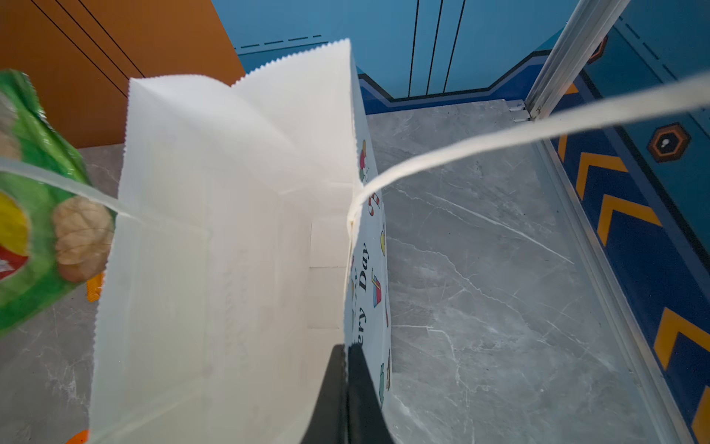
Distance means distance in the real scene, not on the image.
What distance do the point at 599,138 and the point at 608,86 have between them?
73 mm

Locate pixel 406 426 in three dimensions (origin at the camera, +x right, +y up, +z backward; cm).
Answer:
(7.5, -24.7, -31.1)

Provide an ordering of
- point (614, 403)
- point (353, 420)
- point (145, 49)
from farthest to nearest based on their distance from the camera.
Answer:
1. point (145, 49)
2. point (614, 403)
3. point (353, 420)

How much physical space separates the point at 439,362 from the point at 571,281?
0.724 ft

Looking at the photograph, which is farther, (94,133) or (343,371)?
(94,133)

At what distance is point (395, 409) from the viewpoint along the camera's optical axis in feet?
1.05

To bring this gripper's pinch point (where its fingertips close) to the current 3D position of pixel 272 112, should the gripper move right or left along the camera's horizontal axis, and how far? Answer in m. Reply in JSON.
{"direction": "left", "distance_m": 0.037}

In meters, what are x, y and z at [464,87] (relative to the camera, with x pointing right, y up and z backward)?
(0.246, 0.249, -0.520)

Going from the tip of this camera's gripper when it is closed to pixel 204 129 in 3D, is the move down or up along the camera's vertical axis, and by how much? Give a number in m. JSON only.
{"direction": "up", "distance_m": 0.095}

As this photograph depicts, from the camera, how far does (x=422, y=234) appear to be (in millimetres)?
416

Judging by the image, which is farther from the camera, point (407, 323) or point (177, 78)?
point (407, 323)

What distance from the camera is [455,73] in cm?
49.2

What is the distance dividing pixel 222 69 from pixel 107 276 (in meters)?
0.48

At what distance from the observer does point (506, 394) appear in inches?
12.29

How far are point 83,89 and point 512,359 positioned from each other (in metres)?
0.89

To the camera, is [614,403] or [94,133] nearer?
[614,403]

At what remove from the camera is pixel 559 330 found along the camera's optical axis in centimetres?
33.4

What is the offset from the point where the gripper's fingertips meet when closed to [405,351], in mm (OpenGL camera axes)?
(83, -127, -251)

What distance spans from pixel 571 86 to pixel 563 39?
79 mm

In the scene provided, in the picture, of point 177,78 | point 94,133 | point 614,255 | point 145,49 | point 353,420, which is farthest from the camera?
point 94,133

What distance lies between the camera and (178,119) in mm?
132

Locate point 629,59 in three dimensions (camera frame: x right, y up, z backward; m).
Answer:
(0.407, 0.208, -0.358)

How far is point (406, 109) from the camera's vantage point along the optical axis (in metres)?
0.56

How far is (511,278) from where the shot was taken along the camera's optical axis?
0.37 metres

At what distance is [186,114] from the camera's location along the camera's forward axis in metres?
0.13

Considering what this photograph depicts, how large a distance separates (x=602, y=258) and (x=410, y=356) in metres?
0.36

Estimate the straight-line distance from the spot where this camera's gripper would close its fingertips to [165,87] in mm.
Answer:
141
